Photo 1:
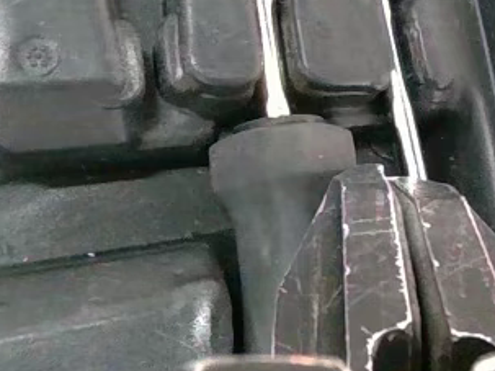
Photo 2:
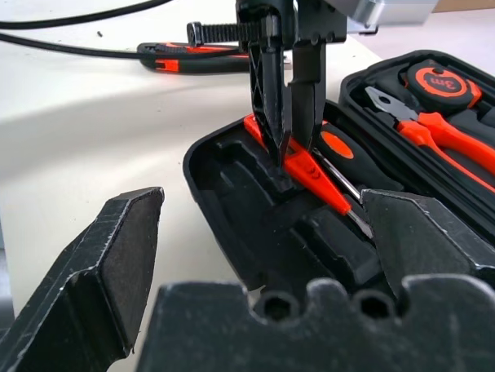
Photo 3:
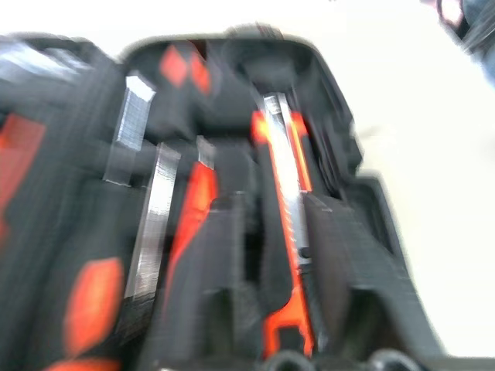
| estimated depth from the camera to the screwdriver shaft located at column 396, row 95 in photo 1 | 4.5 in |
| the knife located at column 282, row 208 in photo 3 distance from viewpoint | 4.9 in |
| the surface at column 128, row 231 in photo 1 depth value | 4.4 in |
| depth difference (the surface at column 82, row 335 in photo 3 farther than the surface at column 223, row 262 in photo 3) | 1.3 in |
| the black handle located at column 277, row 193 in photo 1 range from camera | 4.0 in |
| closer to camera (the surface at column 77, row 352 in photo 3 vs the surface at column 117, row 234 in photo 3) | the surface at column 77, row 352 in photo 3 |
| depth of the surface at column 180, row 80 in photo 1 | 4.0 in |
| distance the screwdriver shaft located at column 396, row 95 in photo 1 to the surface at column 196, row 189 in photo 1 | 1.5 in |
